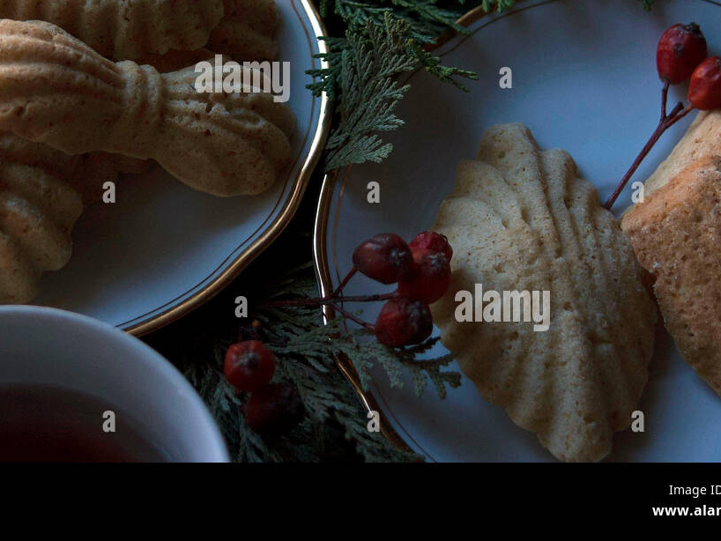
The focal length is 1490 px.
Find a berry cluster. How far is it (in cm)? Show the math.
Position in the image: (388, 329)
Opposite edges: (243, 407), (449, 247)
Size in pixels = √((449 - 243)² + (407 - 247)²) = 261 px
Physical size ≈ 6.6 cm
Distance from the camera = focal length · physical size / size in pixels = 1490 · 6.6 / 261 = 37.7 cm
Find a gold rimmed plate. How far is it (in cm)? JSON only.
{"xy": [108, 239], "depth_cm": 41.0}
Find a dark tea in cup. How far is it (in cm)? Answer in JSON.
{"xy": [18, 430], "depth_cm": 32.6}
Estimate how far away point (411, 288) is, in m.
0.384
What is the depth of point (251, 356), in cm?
37.4
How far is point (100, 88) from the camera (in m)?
0.386
